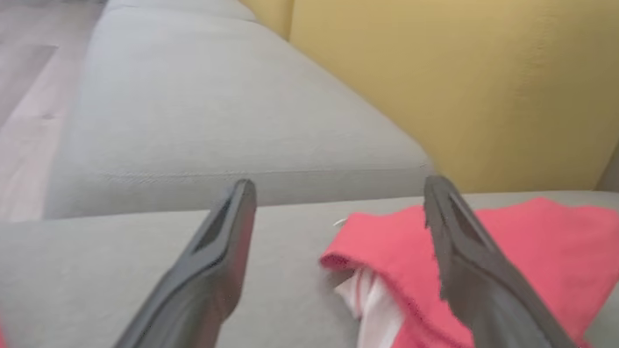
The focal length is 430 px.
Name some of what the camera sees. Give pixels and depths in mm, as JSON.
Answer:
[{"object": "garment", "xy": [554, 241], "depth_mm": 253}]

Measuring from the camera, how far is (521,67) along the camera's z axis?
0.601 m

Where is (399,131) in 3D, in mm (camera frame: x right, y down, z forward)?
(164, -78, 768)

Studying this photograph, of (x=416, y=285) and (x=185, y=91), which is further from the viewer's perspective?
(x=185, y=91)

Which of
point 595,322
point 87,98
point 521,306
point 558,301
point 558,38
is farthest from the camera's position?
point 87,98

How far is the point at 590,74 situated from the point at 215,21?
1.018m

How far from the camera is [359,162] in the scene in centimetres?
62.5

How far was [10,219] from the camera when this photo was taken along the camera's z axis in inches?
35.41

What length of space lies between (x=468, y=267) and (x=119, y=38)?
1058 mm

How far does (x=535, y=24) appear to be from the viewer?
58.3cm

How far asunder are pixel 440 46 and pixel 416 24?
0.096m

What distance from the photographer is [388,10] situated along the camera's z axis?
35.93 inches

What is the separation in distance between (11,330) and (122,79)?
1.823 ft

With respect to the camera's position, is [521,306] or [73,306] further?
[73,306]

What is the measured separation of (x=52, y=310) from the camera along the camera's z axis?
26.9 centimetres

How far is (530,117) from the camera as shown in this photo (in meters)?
0.625

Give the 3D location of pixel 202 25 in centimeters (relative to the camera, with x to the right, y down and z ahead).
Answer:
(-28.6, -39.8, 114.9)

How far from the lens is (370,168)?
628 mm
